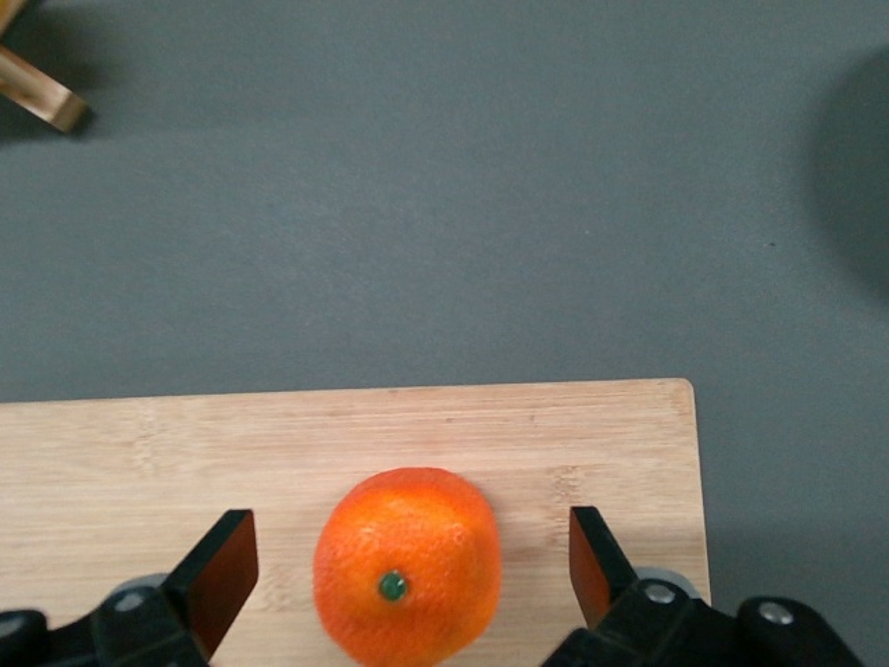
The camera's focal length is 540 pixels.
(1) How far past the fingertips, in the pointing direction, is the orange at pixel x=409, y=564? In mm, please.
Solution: About 7 millimeters.
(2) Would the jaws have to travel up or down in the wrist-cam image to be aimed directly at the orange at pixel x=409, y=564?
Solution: Down.
